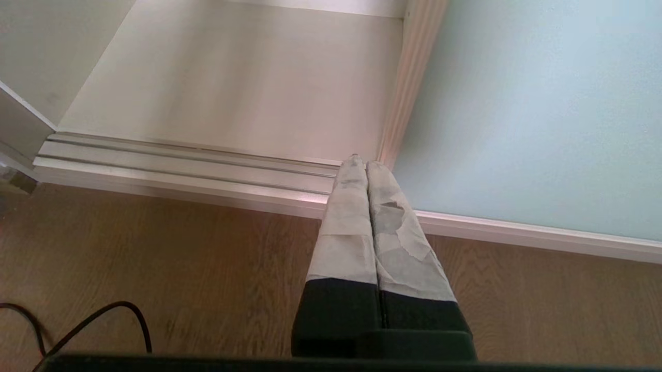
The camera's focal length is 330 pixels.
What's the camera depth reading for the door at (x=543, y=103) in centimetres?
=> Approximately 38 centimetres.
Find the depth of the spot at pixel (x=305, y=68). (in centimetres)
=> Approximately 80 centimetres.
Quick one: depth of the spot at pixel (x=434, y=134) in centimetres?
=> Approximately 45 centimetres.
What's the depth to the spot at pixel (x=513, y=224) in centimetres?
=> Approximately 67 centimetres.
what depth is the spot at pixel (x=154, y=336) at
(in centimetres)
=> Approximately 61 centimetres.
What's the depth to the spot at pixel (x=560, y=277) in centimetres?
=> Approximately 69 centimetres.
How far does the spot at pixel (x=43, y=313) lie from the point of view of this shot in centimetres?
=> Approximately 62 centimetres.
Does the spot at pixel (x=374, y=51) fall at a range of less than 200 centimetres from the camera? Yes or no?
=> Yes.
